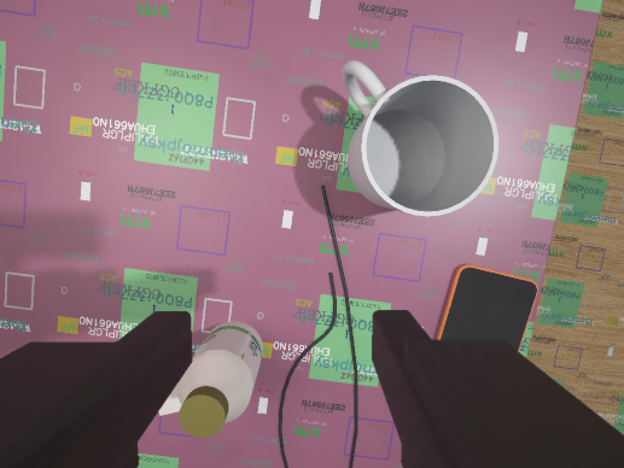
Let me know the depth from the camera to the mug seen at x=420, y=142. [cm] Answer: roughly 39 centimeters
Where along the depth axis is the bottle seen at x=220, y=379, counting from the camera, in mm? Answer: roughly 307 millimeters
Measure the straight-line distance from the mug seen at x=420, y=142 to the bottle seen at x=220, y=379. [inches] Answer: roughly 10 inches
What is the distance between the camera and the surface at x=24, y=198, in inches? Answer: roughly 16 inches
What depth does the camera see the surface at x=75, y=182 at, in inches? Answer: roughly 16 inches
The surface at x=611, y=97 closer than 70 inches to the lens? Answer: yes
